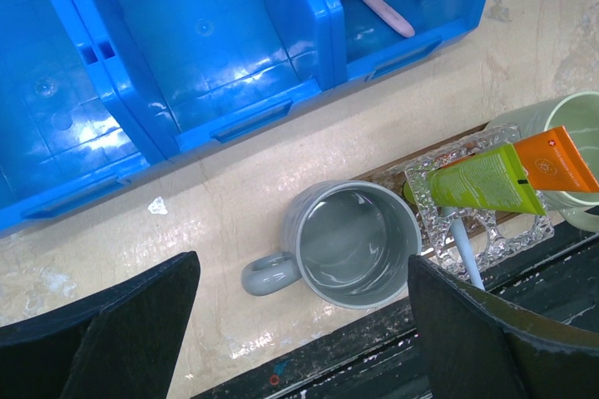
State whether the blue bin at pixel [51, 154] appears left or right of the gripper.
From what I can see, left.
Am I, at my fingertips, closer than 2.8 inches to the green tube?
Nope.
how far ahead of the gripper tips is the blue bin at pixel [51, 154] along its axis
The blue bin at pixel [51, 154] is 6.5 inches ahead.
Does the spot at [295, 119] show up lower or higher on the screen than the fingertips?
In the photo, the spot at [295, 119] appears higher than the fingertips.
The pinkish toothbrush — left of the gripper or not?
Nope.
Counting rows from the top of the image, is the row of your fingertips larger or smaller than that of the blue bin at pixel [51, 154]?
The row number is larger for the fingertips.
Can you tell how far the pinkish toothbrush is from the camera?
Its depth is about 14.6 inches.
